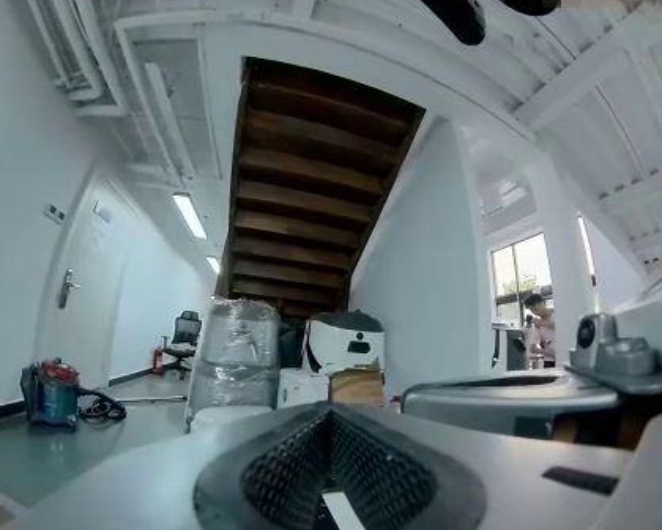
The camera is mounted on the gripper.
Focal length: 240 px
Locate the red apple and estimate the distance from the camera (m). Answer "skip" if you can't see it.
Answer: skip
Locate a wooden staircase with one point. Answer "skip" if you can't see it.
Answer: (x=306, y=175)
Estimate the distance from the camera to the point at (x=399, y=344). (Unit: m) No need to be exact. Leave out the unit.
Answer: 1.7
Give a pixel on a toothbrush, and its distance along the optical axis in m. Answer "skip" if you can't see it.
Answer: skip
